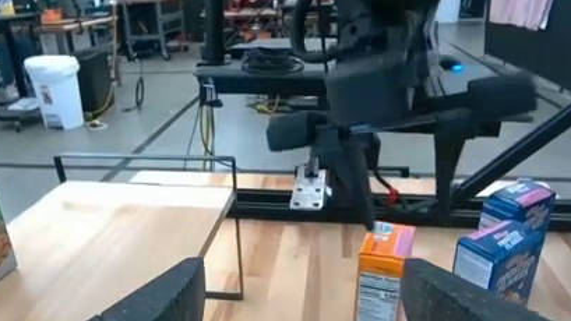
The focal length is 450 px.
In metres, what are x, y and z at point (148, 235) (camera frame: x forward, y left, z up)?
(0.385, 0.120, -0.065)

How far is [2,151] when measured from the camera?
136.10 inches

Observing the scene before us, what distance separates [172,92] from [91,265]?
481.7 cm

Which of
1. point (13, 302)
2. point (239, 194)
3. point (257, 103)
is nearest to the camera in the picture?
point (13, 302)

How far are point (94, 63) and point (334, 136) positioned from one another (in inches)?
171.94

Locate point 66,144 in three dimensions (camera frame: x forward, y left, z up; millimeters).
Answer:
(3582, 1774, 130)

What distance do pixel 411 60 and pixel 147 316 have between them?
0.769ft

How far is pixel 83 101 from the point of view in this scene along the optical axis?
4.140 meters

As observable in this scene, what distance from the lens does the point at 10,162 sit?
10.627ft

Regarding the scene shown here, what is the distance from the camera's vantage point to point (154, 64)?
5849 mm

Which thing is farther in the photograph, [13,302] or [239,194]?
[239,194]

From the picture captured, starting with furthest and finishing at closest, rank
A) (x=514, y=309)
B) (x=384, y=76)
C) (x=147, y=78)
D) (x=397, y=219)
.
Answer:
(x=147, y=78)
(x=397, y=219)
(x=384, y=76)
(x=514, y=309)

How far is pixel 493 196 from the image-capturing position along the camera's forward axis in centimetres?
50.4

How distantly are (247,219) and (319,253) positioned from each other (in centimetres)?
14.2

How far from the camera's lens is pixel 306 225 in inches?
27.33

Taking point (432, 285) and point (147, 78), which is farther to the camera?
point (147, 78)

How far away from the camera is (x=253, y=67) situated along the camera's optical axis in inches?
44.43

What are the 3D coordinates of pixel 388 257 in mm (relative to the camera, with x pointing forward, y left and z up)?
(395, -90, -85)

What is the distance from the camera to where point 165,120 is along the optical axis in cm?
406.5

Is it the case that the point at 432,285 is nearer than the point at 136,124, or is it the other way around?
the point at 432,285

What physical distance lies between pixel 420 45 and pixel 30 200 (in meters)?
2.912

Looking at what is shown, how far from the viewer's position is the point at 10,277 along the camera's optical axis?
0.328 meters

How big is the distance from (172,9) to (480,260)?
5858 mm
